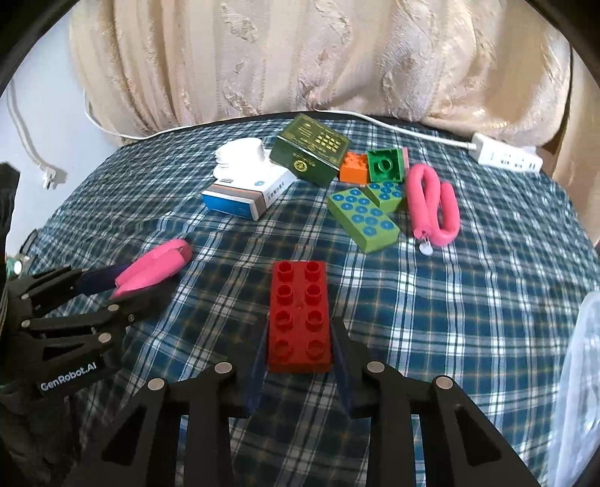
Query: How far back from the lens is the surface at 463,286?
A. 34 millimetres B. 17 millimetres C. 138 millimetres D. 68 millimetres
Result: C. 138 millimetres
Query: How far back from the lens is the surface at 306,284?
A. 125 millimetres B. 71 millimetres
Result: A. 125 millimetres
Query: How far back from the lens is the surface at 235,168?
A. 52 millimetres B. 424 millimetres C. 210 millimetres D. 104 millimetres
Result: C. 210 millimetres
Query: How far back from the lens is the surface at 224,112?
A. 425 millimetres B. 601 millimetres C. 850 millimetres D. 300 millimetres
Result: A. 425 millimetres
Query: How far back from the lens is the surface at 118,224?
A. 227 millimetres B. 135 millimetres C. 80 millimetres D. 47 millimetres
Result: A. 227 millimetres
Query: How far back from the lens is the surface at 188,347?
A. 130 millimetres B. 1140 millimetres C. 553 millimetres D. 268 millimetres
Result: A. 130 millimetres
